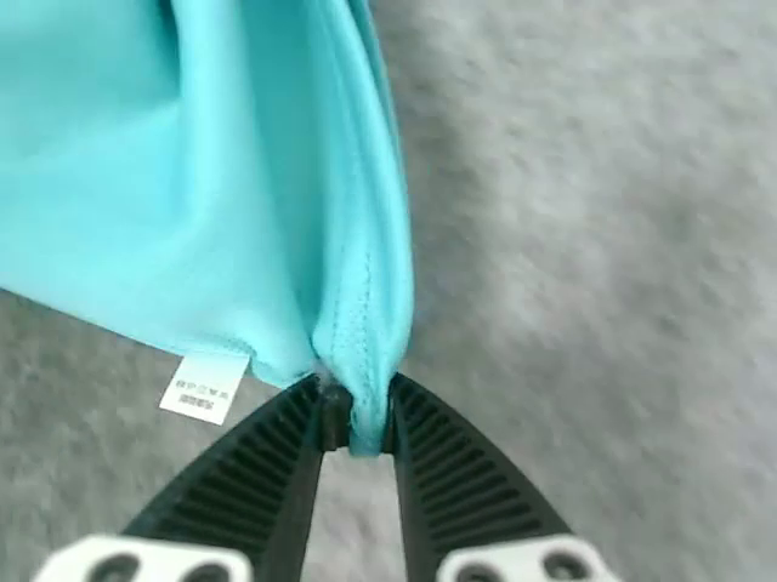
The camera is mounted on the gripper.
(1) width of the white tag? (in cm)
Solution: 1.8 cm
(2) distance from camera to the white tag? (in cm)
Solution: 15.5 cm
